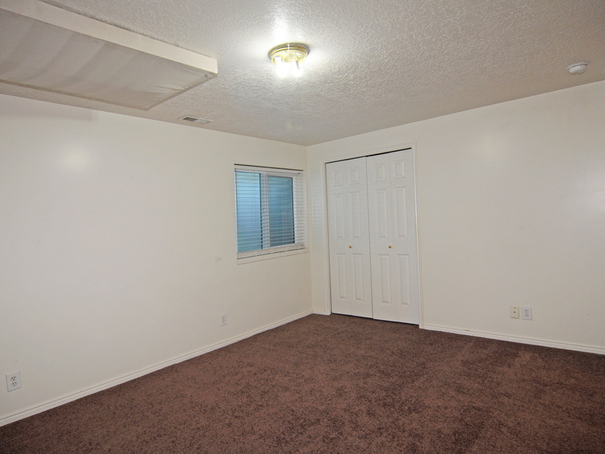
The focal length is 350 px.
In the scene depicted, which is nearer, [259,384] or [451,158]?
[259,384]

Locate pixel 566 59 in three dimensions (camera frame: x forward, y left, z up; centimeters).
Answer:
(241, -189, 120)

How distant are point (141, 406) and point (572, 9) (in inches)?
147

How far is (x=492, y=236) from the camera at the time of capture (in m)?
3.42

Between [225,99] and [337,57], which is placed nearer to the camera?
[337,57]

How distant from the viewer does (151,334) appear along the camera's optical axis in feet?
10.7

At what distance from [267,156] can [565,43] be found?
3.11m

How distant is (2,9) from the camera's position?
1513mm

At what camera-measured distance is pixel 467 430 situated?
2045mm

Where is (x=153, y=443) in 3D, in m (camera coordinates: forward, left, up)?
(2.15, 0.91, -1.33)

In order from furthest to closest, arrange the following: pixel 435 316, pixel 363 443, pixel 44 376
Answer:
pixel 435 316
pixel 44 376
pixel 363 443

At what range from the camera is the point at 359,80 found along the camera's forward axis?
2.62m

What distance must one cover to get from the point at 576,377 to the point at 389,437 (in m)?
1.63

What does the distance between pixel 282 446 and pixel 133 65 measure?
239 centimetres

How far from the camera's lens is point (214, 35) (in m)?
1.96

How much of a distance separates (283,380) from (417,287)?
195 cm

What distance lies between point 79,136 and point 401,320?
3.75m

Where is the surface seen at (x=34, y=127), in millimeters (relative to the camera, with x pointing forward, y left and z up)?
(2671, 2014, 746)

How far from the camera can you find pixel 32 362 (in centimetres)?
262

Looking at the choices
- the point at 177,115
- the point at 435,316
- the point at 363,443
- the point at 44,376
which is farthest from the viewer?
the point at 435,316

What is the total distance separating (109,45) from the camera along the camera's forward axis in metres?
1.84

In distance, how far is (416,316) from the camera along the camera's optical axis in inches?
158

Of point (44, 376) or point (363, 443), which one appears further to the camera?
point (44, 376)
